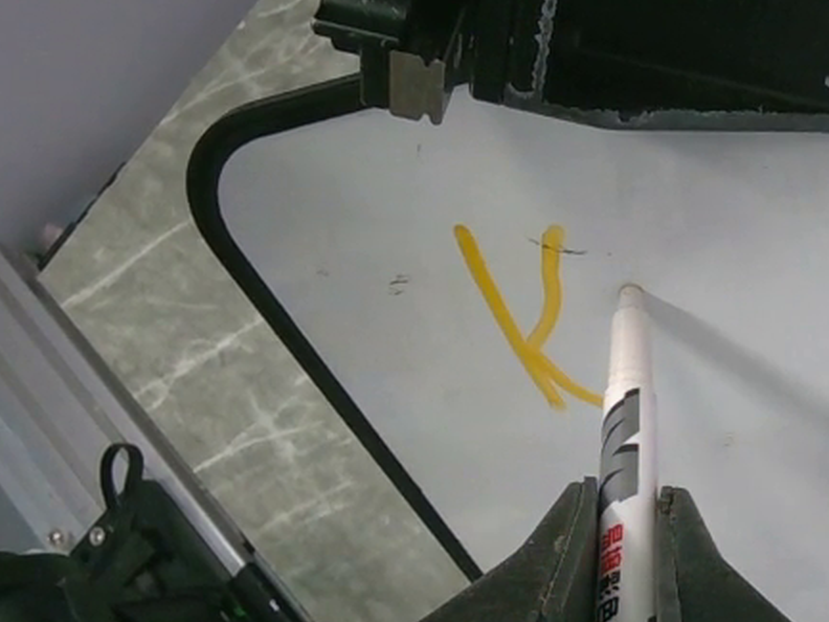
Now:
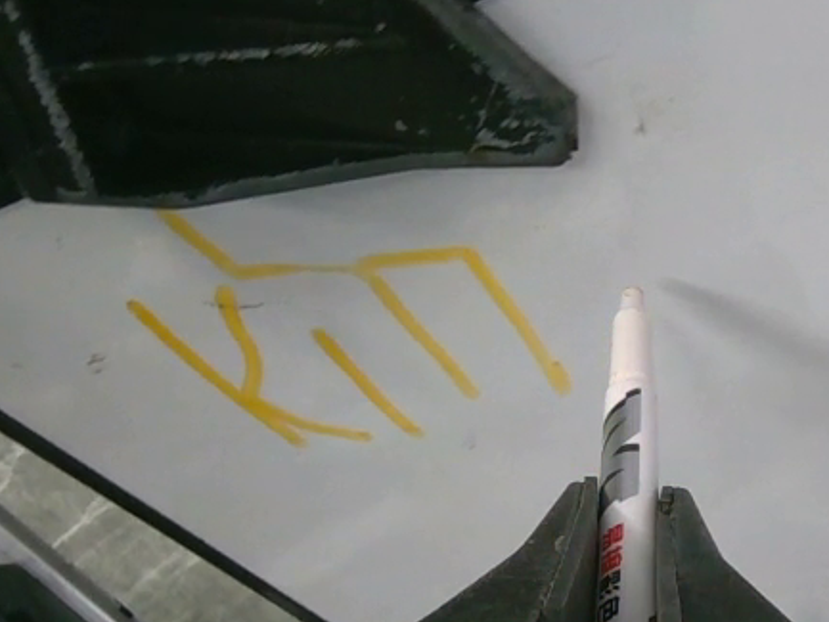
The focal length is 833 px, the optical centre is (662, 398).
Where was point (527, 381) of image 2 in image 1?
[813, 385]
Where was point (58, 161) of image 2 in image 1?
moved
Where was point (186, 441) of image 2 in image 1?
[447, 381]
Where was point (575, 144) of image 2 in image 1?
out of view
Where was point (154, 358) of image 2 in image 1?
[454, 289]
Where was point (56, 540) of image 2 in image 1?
[199, 465]
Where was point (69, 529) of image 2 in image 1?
[214, 455]
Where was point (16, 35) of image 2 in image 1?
moved
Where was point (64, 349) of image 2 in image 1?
[372, 262]
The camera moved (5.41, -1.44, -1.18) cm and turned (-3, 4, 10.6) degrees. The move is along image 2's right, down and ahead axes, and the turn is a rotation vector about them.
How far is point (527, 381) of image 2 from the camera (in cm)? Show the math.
In image 1: (813, 385)
Lens distortion: small
Corrected for the turn = (813, 385) rotated by (3, -4, -10.6) degrees = (745, 320)
Disparity in x = 745 - 527 = 218 px
Pixels from centre = 745 - 662 = 83 px
Depth = (focal length * move right - pixels from centre * move ahead) / disparity = (833 * 5.41 - 83 * (-1.18)) / 218 = (4506.53 - (-97.94)) / 218 = 4604.47 / 218 = 21.1 cm
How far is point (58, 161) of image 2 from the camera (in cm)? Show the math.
In image 1: it moved, so can't triangulate
Estimated depth ~ 12.4 cm
